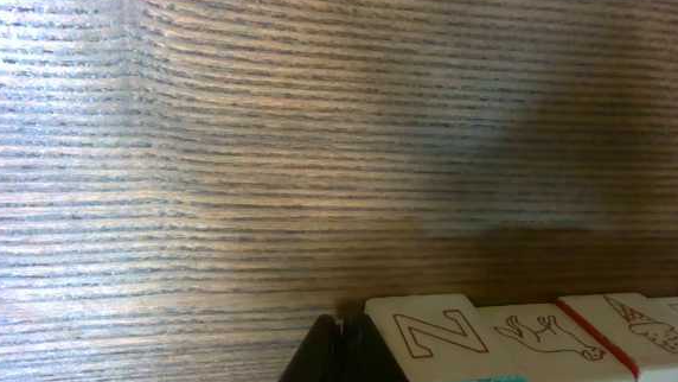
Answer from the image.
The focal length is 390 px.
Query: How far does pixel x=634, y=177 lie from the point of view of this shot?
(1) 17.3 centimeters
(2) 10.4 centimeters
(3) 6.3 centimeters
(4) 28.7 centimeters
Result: 2
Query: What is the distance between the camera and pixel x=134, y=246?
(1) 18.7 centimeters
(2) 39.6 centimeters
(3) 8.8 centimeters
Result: 3
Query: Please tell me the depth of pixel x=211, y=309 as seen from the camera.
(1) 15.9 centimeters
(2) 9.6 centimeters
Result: 2
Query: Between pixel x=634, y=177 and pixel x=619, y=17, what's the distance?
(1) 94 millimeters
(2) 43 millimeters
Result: 2
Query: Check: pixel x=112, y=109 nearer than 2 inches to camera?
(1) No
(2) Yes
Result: 1
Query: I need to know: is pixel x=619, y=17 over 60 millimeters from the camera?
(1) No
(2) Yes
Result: 2
